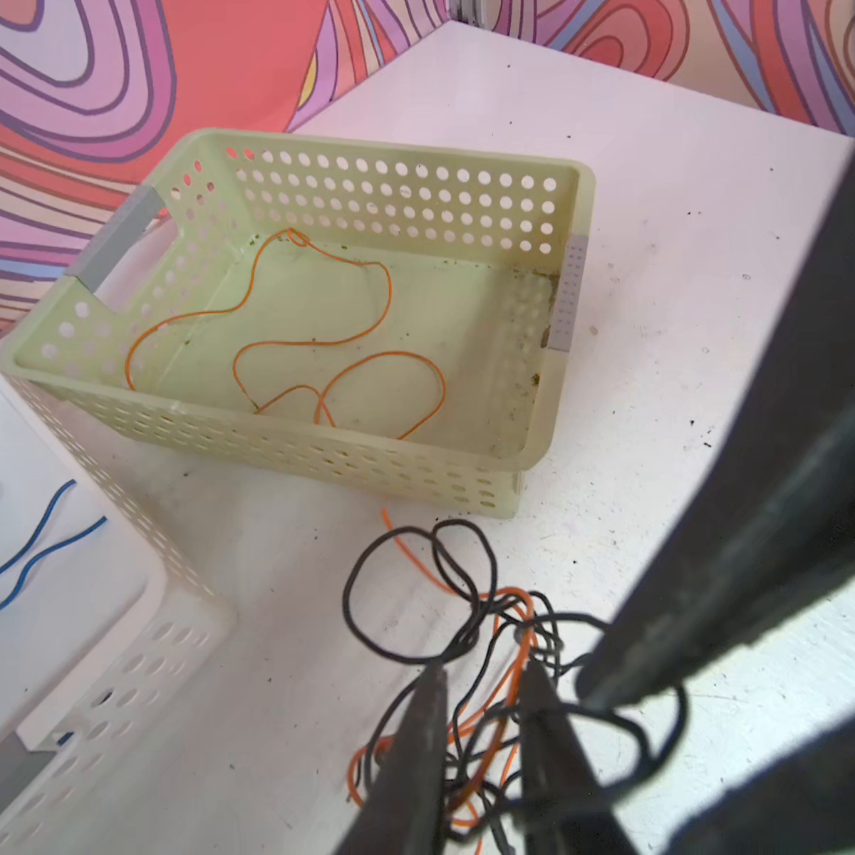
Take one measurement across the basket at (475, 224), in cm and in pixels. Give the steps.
Physical size ≈ 21.7 cm
Edges: (261, 466), (329, 139)
Apparent size = √((329 - 261)² + (466 - 139)²) = 334 px
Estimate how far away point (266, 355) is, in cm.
34.6
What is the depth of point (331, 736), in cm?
23.2
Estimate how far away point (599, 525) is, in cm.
27.5
